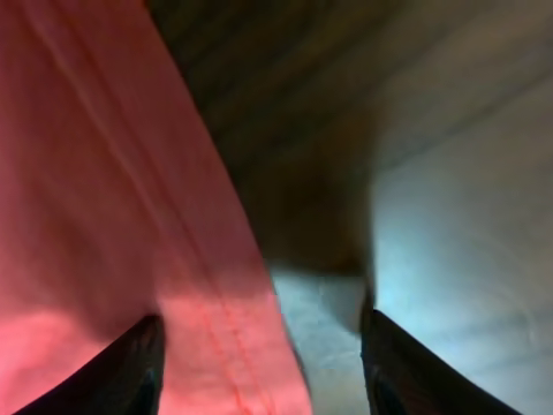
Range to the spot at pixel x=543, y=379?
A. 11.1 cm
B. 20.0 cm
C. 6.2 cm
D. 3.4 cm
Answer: A
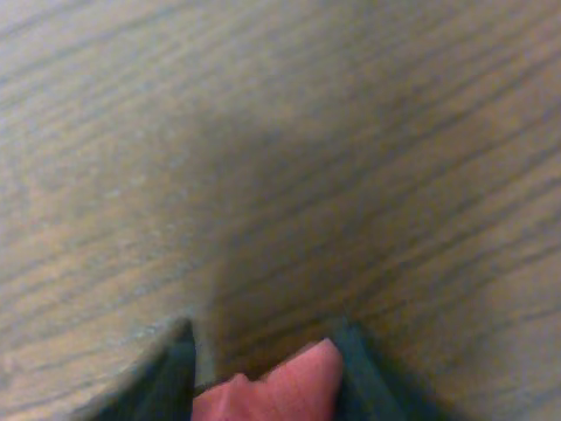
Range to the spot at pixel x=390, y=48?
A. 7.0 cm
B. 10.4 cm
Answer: B
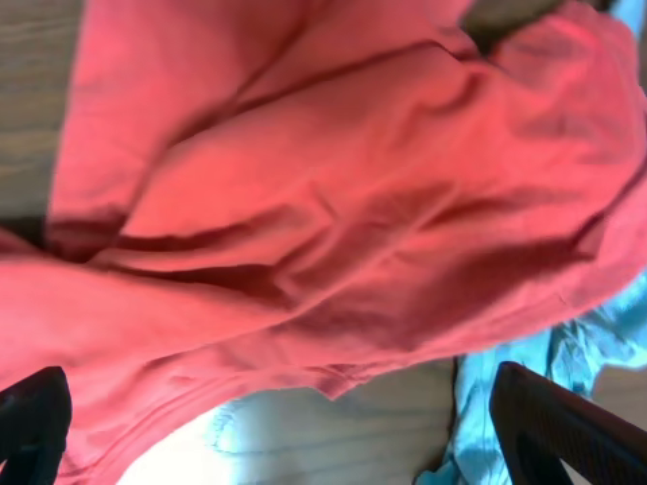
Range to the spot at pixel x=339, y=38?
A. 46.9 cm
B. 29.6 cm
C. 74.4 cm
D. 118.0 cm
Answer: B
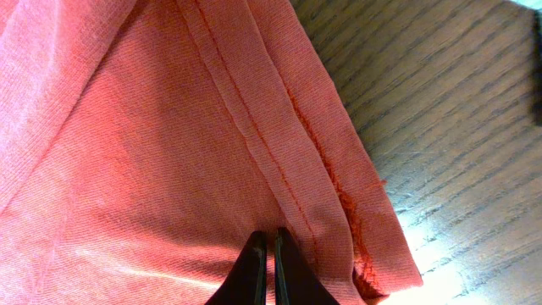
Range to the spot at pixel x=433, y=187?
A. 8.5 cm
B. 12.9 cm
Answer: A
